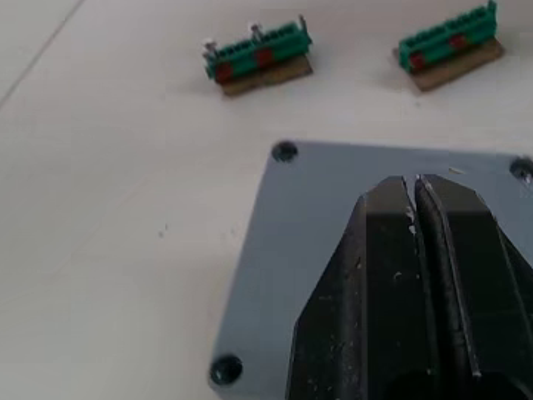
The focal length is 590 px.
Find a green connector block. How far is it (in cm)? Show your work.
Pixel: (437, 43)
Endpoints: (399, 61), (494, 17)
Size in pixels = √((494 − 399)² + (61 − 17)²) = 105 px
Physical size ≈ 4.8 cm
Distance = focal length × physical size ÷ size in pixels = 590 × 4.8 ÷ 105 = 27.0 cm
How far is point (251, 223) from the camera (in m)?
0.15
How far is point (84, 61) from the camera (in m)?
0.29
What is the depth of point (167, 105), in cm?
26.3
